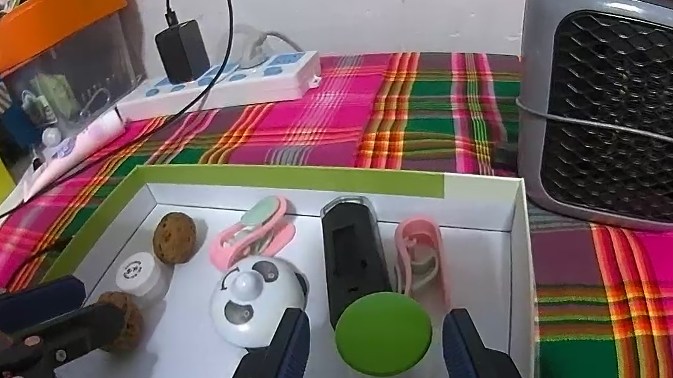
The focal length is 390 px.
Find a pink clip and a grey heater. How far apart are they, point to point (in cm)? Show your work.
Pink clip: at (418, 229), depth ≈ 17.9 cm
Grey heater: at (634, 79), depth ≈ 12.9 cm
Offset in the image plane ≈ 11.1 cm
Depth offset = 17.9 − 12.9 = 5.0 cm
Total distance = √(offset in the image plane² + depth offset²) = √(11.1² + 5.0²) = 12.2 cm
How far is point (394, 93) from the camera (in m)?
0.335
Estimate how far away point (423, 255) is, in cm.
16.8
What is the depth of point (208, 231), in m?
0.219
